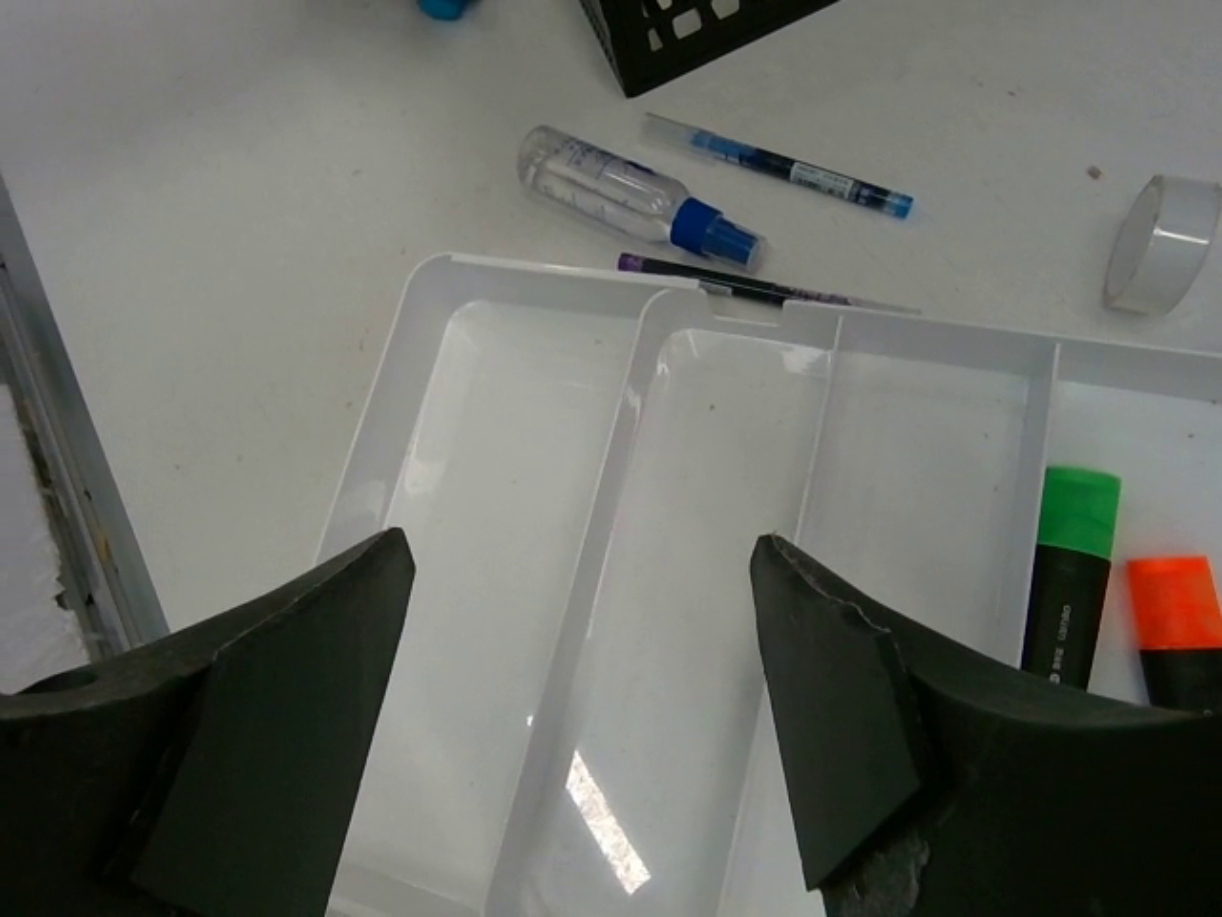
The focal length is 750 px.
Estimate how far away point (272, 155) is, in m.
0.447
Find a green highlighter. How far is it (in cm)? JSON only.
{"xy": [1079, 507], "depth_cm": 27.2}
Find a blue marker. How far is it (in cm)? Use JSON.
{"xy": [860, 191], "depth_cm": 34.5}
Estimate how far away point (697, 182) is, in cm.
37.4
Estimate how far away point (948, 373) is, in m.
0.318
